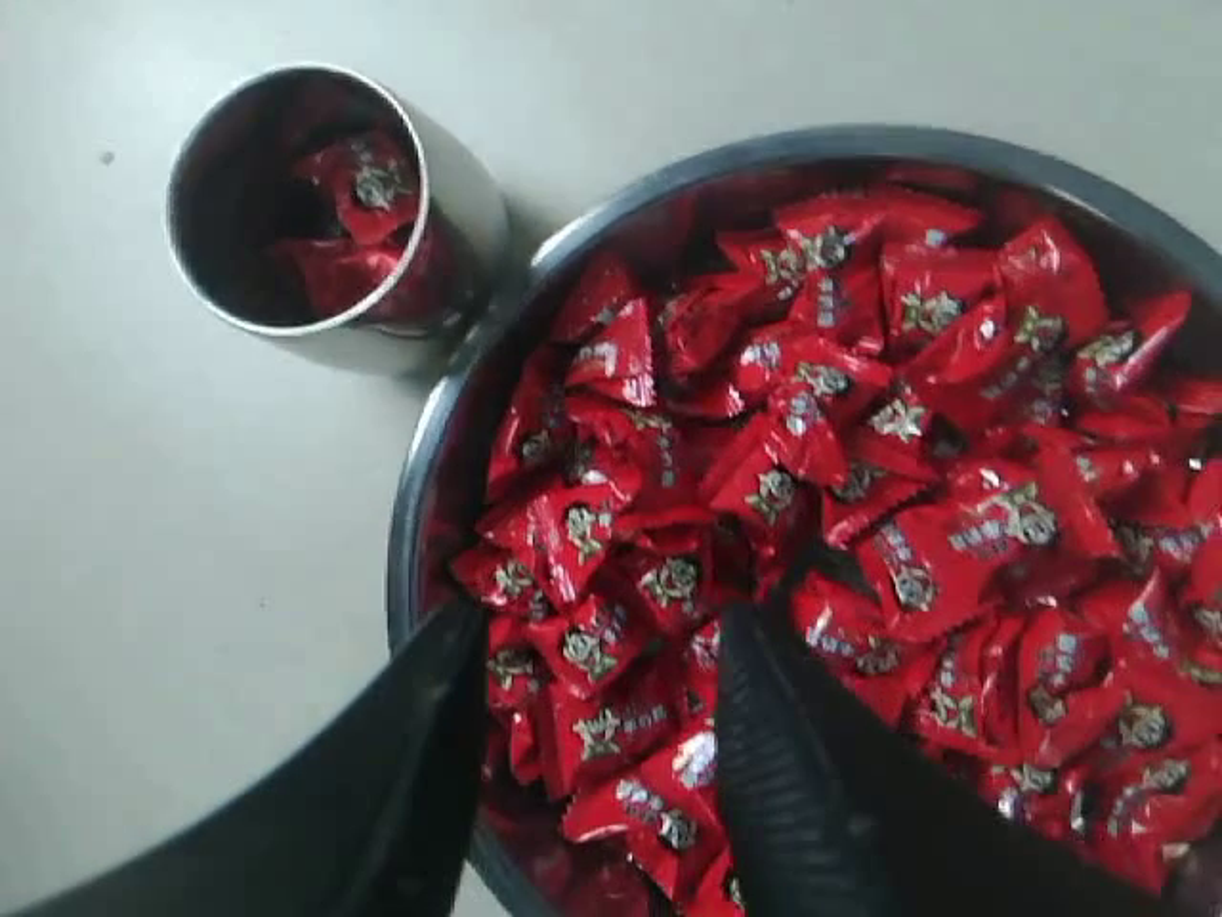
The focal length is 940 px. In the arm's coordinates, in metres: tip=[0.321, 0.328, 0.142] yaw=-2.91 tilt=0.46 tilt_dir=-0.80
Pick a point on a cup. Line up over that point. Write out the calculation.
Cup: at (235, 199)
Going straight down, the gripper lands at: (720, 556)
Offset right in the picture ≈ -0.122 m
Offset up in the picture ≈ 0.090 m
Picture right, in the arm's axes = (cos(yaw), sin(yaw)) = (cos(-2.91), sin(-2.91)) = (-0.973, -0.230)
Picture up, in the arm's axes = (-sin(yaw), cos(yaw)) = (0.230, -0.973)
Move = offset right × picture right + offset up × picture up = -0.122 × (-0.973, -0.230) + 0.090 × (0.230, -0.973) = (0.139, -0.060) m
Target = tip + move = (0.321, 0.328) + (0.139, -0.060) = (0.460, 0.268) m
Length of the move = √(0.139² + (-0.060)²) = 0.151 m
Already lined up (within 0.02 m)? 0.151 ≥ 0.02, so no
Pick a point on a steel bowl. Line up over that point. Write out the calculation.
Steel bowl: at (728, 186)
Going straight down, the gripper lands at: (720, 556)
Offset right in the picture ≈ 0.001 m
Offset up in the picture ≈ 0.097 m
Picture right, in the arm's axes = (cos(yaw), sin(yaw)) = (cos(-2.91), sin(-2.91)) = (-0.973, -0.230)
Picture up, in the arm's axes = (-sin(yaw), cos(yaw)) = (0.230, -0.973)
Move = offset right × picture right + offset up × picture up = 0.001 × (-0.973, -0.230) + 0.097 × (0.230, -0.973) = (0.021, -0.095) m
Target = tip + move = (0.321, 0.328) + (0.021, -0.095) = (0.342, 0.233) m
Length of the move = √(0.021² + (-0.095)²) = 0.097 m
Already lined up (within 0.02 m)? 0.097 ≥ 0.02, so no
